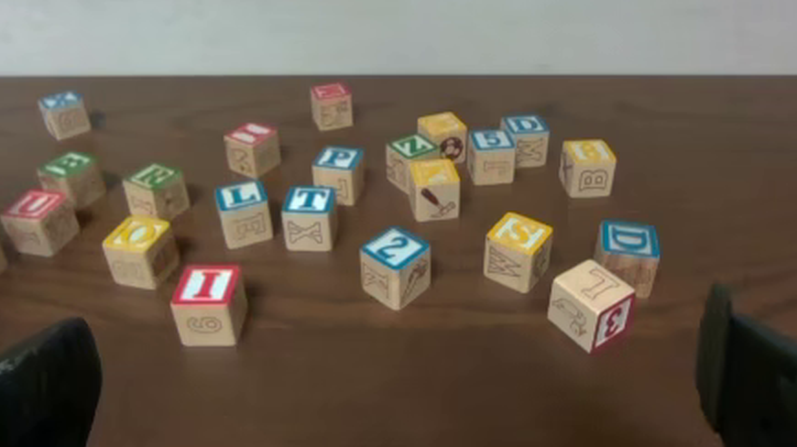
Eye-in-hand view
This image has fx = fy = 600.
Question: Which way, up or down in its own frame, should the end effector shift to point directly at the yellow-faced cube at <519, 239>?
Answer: Down

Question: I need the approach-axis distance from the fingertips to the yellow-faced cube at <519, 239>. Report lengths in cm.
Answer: 22.1 centimeters

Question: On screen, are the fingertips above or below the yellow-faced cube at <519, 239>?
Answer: Below

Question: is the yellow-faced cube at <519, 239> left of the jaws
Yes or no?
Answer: No

